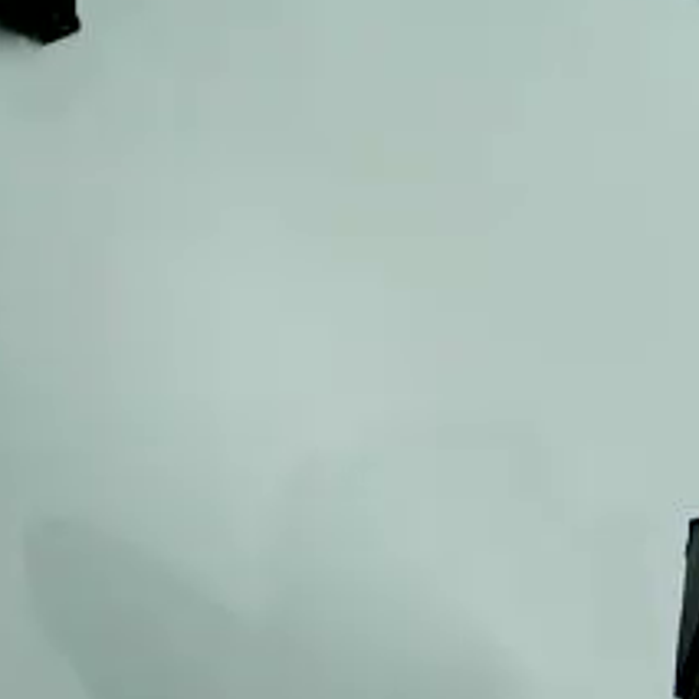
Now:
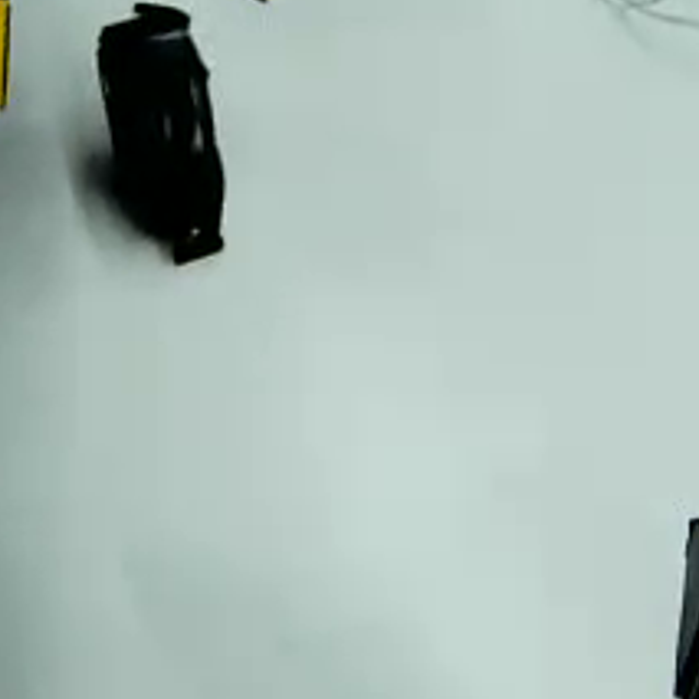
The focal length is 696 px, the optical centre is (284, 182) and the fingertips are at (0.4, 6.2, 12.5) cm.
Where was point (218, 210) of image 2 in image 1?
[73, 2]
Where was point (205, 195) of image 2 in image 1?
out of view
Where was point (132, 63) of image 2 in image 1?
out of view
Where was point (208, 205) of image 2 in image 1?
out of view
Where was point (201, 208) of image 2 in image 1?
out of view
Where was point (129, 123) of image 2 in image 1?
out of view
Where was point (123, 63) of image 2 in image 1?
out of view
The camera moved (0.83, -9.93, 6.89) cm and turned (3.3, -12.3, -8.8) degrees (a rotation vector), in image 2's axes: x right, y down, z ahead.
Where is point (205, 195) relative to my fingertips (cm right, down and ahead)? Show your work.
Same point in image 1: out of view, so can't triangulate
Depth: about 30.7 cm
Right of the camera = (x - centre x) * depth / focal length = (205 - 284) * 30.7 / 696 = -3.5 cm
Down from the camera = (y - centre y) * depth / focal length = (195 - 182) * 30.7 / 696 = 0.6 cm
Offset = (right, down, depth) - fingertips = (-3.5, 0.6, 30.7) - (0.4, 6.2, 12.5) = (-3.9, -5.6, 18.2) cm
If I closed now, would that point be between the fingertips? no
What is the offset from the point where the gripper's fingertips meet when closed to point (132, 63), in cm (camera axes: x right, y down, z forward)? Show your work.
Same point in image 1: out of view, so can't triangulate
Depth: about 30.3 cm
Right of the camera: about -6.8 cm
Down from the camera: about -5.3 cm
Offset = (right, down, depth) - fingertips = (-6.8, -5.3, 30.3) - (0.4, 6.2, 12.5) = (-7.2, -11.5, 17.8) cm
If I closed now, would that point be between the fingertips? no
